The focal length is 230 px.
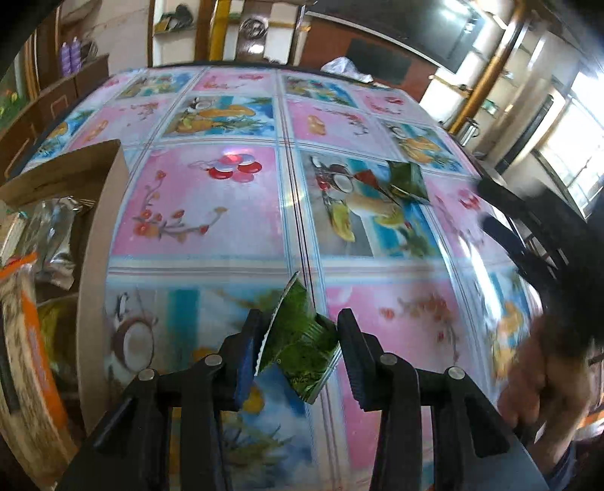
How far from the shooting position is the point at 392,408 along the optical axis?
5.4 centimetres

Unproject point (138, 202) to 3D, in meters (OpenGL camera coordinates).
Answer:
(-0.130, 0.041, -0.149)

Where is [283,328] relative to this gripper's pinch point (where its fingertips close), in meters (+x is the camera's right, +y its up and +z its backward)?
(-0.008, -0.001, 0.024)

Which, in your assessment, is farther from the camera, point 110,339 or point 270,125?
point 270,125

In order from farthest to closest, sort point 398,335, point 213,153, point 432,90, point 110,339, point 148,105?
point 432,90 → point 148,105 → point 213,153 → point 398,335 → point 110,339

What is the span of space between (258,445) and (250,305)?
0.083 meters

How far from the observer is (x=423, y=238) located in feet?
0.652

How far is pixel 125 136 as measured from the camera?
186 millimetres

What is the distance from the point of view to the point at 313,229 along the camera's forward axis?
0.561 feet

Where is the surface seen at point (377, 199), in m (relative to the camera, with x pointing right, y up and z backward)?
(0.073, 0.052, -0.209)

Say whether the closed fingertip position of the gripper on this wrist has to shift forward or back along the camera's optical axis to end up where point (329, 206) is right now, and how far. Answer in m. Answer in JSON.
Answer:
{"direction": "forward", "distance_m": 0.057}

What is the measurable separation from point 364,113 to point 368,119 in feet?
0.078

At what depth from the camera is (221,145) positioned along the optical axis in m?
0.201

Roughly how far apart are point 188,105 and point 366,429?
384 millimetres

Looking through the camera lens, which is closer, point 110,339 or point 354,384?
point 354,384

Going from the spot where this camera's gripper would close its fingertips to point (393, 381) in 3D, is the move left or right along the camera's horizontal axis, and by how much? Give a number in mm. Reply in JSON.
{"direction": "right", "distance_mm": 31}

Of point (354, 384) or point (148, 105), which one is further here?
point (148, 105)

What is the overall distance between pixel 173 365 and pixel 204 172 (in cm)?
15.1

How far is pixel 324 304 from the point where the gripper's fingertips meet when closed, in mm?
19

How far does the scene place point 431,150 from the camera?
305 millimetres

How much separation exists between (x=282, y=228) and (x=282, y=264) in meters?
0.029

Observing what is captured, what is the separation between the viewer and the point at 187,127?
0.689 ft

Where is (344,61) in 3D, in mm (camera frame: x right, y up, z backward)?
(271, 1214, -1069)

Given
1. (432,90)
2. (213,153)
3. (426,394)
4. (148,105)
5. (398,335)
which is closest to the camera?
(426,394)

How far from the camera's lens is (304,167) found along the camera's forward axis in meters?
0.207

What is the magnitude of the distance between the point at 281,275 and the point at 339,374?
7.2 centimetres

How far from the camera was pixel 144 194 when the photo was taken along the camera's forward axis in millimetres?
154
